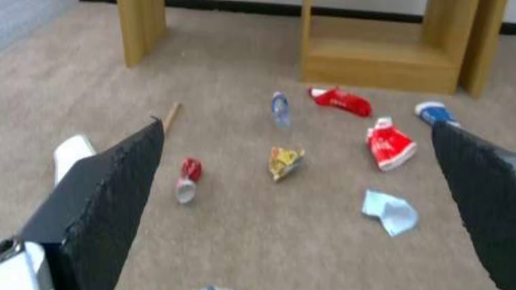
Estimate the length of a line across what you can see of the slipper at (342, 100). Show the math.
Real size ≈ 22.0 cm
Edges: (308, 91), (371, 108)
Apparent size = sqrt((371 - 308)^2 + (108 - 91)^2) = 65 px
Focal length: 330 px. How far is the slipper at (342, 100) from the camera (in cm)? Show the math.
Distance from the camera = focal length * real size / apparent size = 330 * 22.0 / 65 = 111.7 cm
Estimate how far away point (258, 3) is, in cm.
178.3
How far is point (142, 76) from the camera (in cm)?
122.9
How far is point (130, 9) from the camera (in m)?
1.23
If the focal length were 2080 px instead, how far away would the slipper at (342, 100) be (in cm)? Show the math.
Distance from the camera = focal length * real size / apparent size = 2080 * 22.0 / 65 = 704.0 cm
